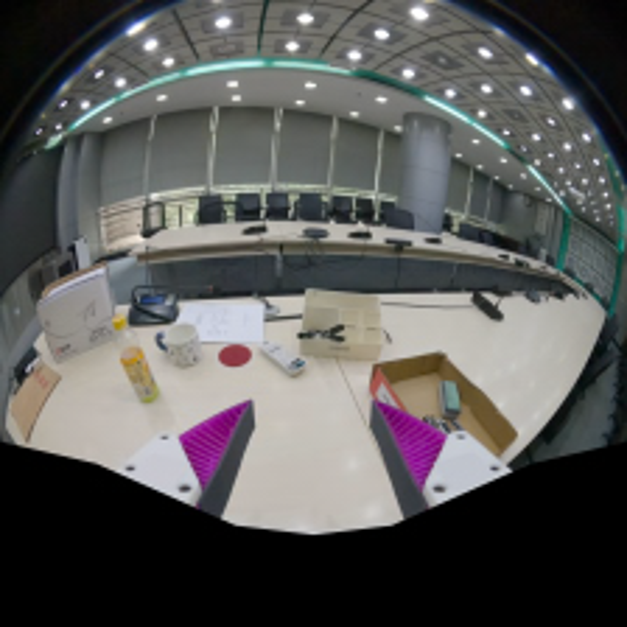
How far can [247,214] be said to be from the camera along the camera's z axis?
443.9cm

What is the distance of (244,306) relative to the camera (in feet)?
2.73

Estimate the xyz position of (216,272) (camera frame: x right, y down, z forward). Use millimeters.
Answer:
(-888, -365, 2104)

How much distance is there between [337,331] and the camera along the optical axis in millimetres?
595

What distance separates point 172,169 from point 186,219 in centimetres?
119.7

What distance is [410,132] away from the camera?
11.118 feet

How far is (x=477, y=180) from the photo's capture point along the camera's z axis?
6172 mm

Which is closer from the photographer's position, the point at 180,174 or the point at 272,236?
the point at 272,236

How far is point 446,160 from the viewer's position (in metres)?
3.37

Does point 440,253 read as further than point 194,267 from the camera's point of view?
Yes

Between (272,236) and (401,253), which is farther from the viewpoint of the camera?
(401,253)

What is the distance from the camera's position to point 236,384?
1.752ft

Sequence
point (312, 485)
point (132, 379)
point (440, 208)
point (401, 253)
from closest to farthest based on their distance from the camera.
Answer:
point (312, 485) < point (132, 379) < point (401, 253) < point (440, 208)

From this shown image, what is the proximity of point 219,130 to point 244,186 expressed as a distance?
146.7 cm

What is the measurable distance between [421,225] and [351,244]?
9.118 feet

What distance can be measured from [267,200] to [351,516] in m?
5.15

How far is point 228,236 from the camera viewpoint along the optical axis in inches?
74.46

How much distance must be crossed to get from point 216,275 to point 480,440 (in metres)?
2.23

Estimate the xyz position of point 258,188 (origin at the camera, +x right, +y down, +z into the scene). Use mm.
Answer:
(-1180, -2655, 4688)

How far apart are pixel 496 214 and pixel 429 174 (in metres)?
6.78

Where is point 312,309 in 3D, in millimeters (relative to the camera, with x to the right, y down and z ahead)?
(-5, -10, 696)

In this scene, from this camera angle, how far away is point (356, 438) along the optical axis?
0.43 m

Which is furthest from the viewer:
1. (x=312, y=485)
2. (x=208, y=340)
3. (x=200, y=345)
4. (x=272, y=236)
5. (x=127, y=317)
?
(x=272, y=236)
